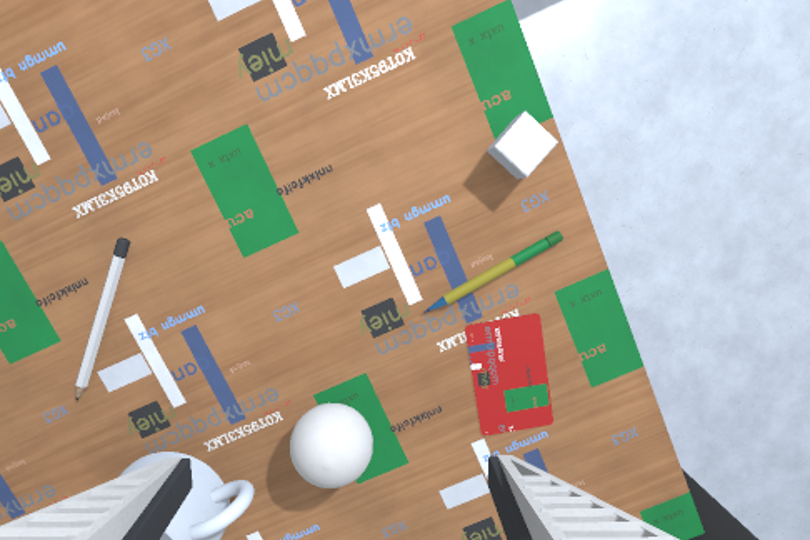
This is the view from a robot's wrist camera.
- claw alignment to the pen @ (497, 270): right 88 mm; up 10 mm
- the block @ (522, 145) side relative to gripper (left/right): right
- left/right shift for the pencil @ (102, 314): left 184 mm
- horizontal and vertical TCP correction for pixel (197, 140): left 112 mm; up 96 mm
- lateral gap from the gripper to the ball @ (330, 445): left 23 mm
